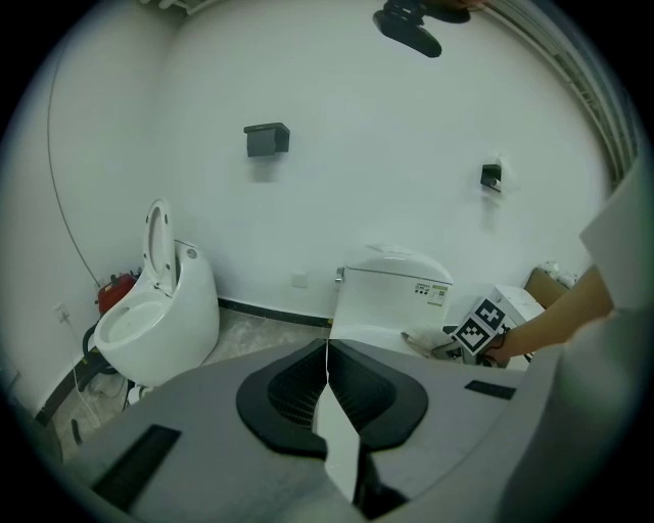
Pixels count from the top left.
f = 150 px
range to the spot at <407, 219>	0.678 m.
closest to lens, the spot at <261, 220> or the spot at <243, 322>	The spot at <261, 220>.
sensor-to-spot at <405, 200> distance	0.647 m.
